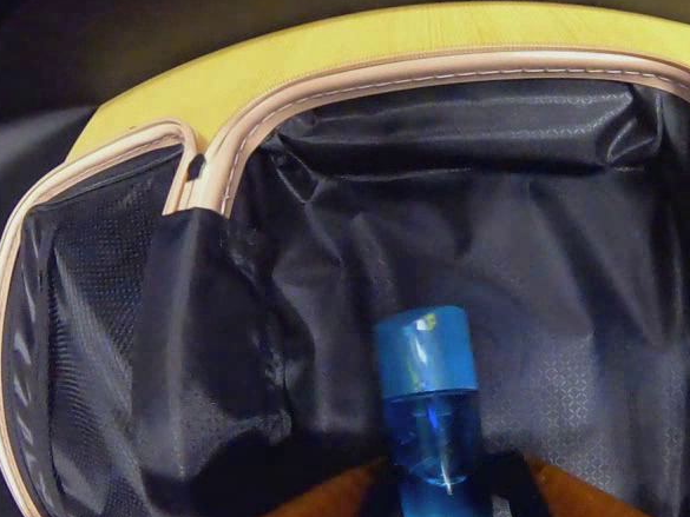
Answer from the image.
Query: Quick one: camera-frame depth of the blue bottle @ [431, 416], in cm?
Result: Roughly 11.3 cm.
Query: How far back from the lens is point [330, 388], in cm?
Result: Roughly 15.6 cm.
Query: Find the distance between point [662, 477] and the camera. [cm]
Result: Roughly 9.2 cm.
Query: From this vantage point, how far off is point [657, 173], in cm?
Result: Roughly 13.9 cm.
